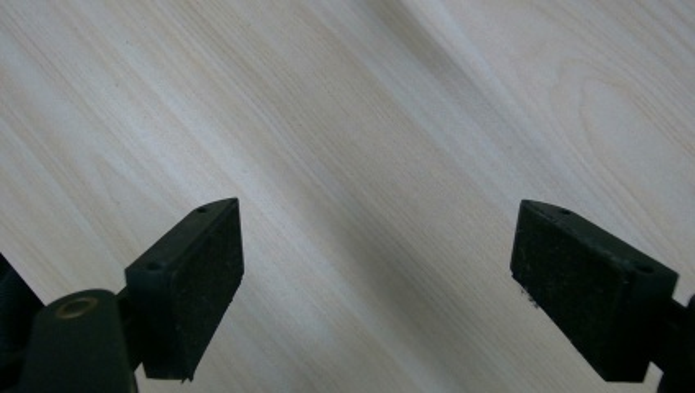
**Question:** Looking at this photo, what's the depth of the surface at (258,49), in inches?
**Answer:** 6.6 in from the camera.

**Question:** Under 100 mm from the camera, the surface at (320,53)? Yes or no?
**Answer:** No

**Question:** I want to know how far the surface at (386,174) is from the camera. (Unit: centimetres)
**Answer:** That's 16.3 cm.

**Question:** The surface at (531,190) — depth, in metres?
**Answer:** Estimated at 0.160 m.

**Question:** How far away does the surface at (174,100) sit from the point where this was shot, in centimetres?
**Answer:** Close to 16.8 cm.

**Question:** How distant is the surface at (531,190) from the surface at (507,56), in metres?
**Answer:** I'd say 0.062 m.

